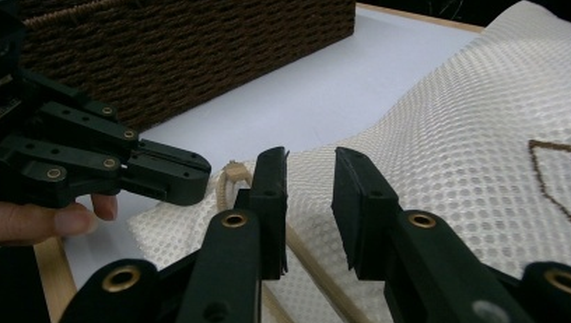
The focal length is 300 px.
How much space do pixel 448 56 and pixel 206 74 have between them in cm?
28.0

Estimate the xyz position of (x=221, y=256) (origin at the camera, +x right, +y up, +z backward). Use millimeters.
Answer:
(-13, -19, -60)

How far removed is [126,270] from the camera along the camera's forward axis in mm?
60

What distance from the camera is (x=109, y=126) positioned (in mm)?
164

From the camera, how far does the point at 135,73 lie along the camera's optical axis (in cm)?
27.8

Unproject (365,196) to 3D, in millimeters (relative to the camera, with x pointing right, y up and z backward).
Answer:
(20, -9, -75)

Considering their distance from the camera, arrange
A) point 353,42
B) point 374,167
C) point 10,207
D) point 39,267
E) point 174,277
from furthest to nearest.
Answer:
point 353,42, point 39,267, point 10,207, point 374,167, point 174,277

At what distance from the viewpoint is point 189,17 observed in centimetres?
28.3

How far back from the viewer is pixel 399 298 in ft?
0.219

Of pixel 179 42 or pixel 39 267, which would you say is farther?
pixel 179 42

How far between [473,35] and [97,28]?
426 millimetres

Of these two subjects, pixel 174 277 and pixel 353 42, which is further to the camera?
pixel 353 42

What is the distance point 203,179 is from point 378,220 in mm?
112

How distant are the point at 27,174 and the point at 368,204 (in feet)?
0.479

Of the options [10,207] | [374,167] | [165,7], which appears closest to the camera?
[374,167]

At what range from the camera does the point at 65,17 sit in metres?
0.230

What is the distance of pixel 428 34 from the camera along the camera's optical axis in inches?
15.97

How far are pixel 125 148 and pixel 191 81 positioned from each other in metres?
0.169

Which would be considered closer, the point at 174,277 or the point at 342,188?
the point at 174,277

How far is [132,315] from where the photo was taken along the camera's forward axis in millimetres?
50

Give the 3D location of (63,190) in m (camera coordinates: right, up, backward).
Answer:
(-0.103, -0.014, -0.139)

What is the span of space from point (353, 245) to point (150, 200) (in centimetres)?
20.9

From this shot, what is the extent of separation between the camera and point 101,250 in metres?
0.215
